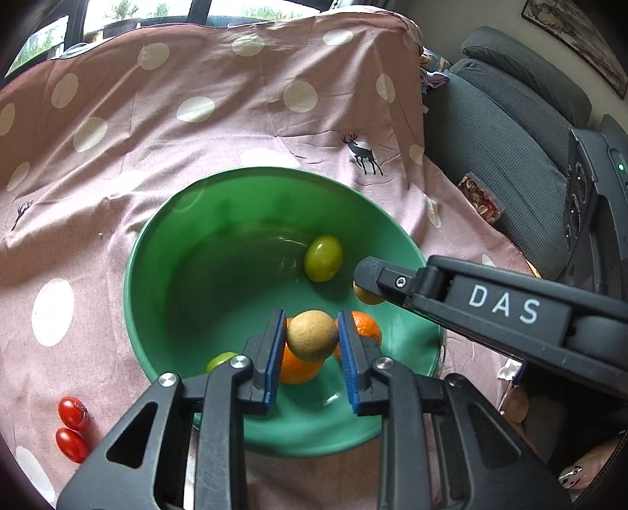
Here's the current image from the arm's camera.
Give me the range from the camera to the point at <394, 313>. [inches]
7.6 in
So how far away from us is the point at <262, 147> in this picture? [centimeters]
34.5 cm
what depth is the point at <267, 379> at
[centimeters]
7.4 cm
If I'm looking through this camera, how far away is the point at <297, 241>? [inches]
9.4 in
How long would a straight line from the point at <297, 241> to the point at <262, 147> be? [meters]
0.200 m
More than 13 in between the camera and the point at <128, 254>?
no
